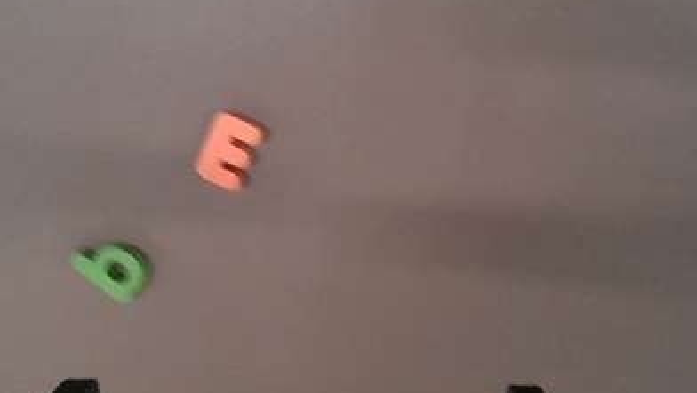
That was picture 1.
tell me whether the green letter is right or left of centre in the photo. left
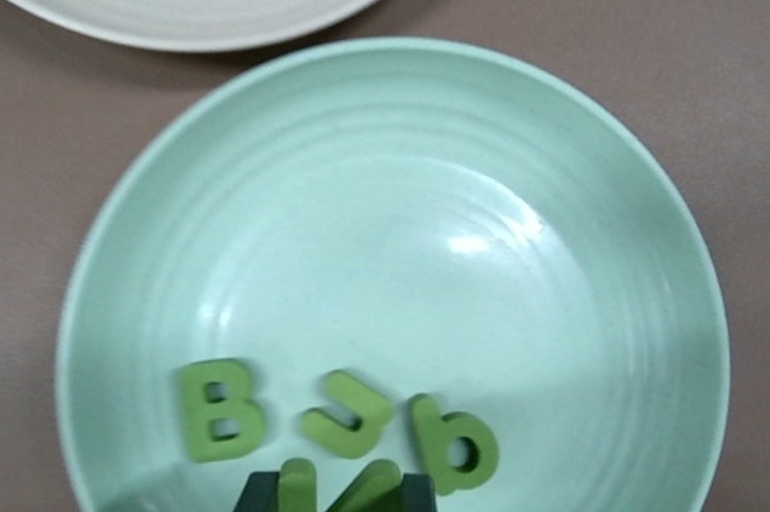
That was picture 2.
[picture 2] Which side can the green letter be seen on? left
